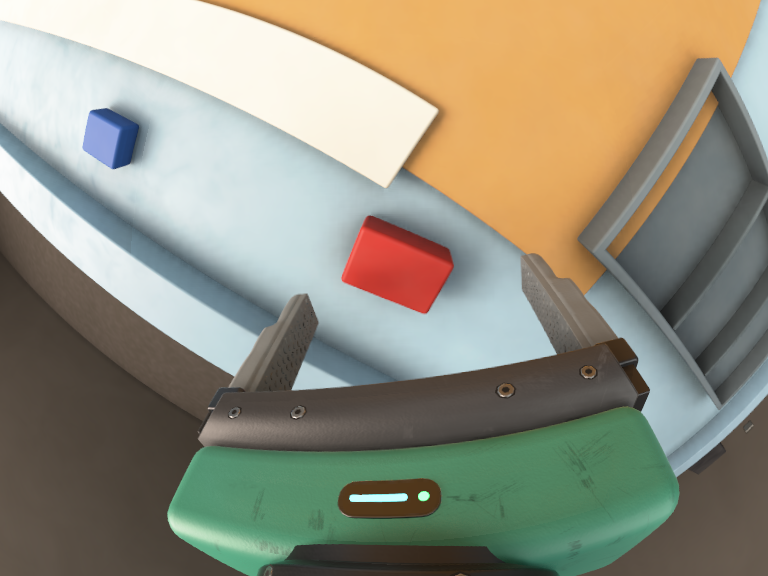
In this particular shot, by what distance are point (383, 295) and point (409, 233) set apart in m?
0.04

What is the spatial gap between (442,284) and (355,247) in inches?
2.24

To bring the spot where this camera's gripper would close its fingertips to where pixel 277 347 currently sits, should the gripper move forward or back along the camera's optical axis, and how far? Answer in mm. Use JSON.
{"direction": "back", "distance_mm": 35}

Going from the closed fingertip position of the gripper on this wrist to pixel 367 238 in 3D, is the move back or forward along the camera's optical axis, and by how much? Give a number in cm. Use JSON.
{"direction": "forward", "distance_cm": 1.9}

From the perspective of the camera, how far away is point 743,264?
176 millimetres

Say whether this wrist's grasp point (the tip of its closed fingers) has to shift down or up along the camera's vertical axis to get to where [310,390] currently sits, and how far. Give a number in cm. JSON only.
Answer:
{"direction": "down", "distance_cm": 2.6}

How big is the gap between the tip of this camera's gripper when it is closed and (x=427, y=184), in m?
0.07

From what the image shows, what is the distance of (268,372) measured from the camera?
0.387 ft

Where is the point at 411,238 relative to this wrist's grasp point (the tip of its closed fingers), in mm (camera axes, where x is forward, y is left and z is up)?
(31, -1, 32)

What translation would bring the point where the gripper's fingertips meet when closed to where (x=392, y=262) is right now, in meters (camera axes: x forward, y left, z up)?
(0.025, 0.010, 0.017)

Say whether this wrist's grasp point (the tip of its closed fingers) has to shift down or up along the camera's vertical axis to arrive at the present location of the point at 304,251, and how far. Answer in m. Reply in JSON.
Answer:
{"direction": "up", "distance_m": 0.027}

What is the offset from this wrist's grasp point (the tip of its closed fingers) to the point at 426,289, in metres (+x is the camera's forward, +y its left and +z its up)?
(0.032, -0.010, 0.001)

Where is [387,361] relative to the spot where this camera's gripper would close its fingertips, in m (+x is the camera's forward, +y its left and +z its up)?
(0.100, 0.013, -0.059)

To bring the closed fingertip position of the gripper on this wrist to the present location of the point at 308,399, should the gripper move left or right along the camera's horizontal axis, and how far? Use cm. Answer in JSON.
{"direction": "left", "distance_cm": 3.5}

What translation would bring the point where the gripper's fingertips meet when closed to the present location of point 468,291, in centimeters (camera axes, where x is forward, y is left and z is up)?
(6.2, -4.5, -0.1)

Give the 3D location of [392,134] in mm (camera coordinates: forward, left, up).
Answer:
(163, -5, 84)

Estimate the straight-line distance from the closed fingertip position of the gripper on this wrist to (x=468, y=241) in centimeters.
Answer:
6.8

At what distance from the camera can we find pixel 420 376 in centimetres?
27.0

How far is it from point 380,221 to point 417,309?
0.197 feet

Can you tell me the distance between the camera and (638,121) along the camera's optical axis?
14.2cm
